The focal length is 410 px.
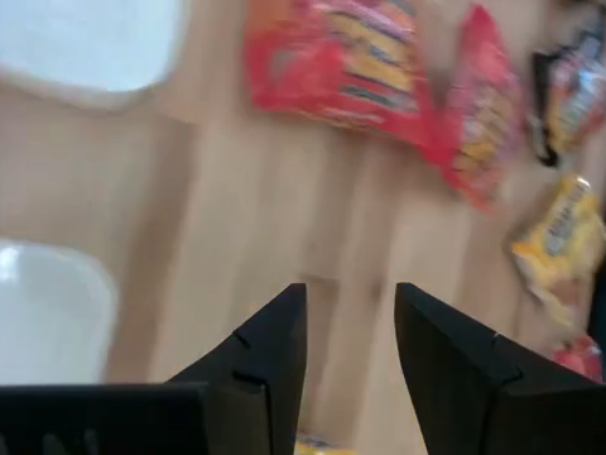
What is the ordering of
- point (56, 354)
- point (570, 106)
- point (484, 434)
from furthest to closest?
1. point (570, 106)
2. point (56, 354)
3. point (484, 434)

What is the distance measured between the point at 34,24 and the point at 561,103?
448mm

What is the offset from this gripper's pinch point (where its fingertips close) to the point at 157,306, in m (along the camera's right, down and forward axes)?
(-0.107, 0.031, 0.158)

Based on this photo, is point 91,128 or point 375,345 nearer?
point 91,128

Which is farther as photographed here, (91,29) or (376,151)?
(376,151)

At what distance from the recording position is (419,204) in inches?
14.44

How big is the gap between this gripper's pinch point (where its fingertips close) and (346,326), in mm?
234

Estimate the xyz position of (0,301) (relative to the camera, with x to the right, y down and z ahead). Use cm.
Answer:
(-16.6, 4.1, 22.6)

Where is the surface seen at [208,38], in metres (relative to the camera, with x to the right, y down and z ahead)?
(-0.064, -0.128, 0.280)

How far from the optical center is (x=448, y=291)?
15.15 inches

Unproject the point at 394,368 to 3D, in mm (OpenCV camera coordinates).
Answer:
(81, 124, 357)

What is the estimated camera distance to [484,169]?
338 mm

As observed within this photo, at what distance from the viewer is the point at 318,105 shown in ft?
0.891

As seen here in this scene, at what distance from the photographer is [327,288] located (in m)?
0.326

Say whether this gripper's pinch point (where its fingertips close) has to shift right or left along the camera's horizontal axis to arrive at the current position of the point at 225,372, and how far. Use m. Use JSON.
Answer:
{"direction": "left", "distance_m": 0.025}

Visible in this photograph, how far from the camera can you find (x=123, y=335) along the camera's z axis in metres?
0.258

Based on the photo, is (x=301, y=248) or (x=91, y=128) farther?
(x=301, y=248)

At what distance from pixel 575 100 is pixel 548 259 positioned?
0.575ft

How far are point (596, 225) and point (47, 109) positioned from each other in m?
0.513

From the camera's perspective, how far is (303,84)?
26.2 centimetres

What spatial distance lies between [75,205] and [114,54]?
92 mm

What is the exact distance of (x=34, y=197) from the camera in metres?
0.236

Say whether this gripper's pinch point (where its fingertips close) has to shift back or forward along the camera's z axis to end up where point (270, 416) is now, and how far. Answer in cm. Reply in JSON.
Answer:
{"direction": "back", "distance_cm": 4.7}

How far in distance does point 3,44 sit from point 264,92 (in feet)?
0.466

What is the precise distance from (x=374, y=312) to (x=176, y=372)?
0.164 metres

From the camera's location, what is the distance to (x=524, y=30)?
43.0 centimetres

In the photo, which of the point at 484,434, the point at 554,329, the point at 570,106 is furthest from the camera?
the point at 554,329
